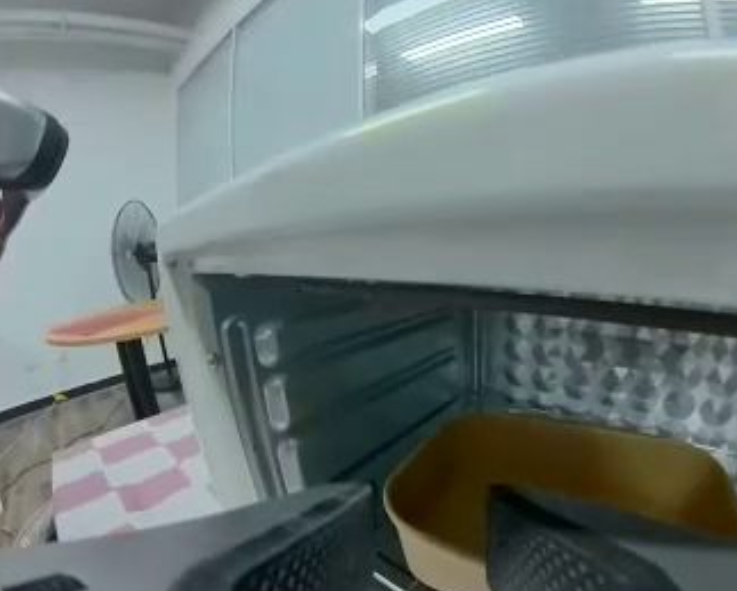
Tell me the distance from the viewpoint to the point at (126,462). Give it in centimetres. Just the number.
40.2

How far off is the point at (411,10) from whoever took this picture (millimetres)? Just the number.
981

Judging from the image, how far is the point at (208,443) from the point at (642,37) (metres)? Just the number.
1.055

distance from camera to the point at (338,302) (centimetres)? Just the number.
21.6

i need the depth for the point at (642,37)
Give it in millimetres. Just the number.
544

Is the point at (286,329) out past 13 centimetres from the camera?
Yes

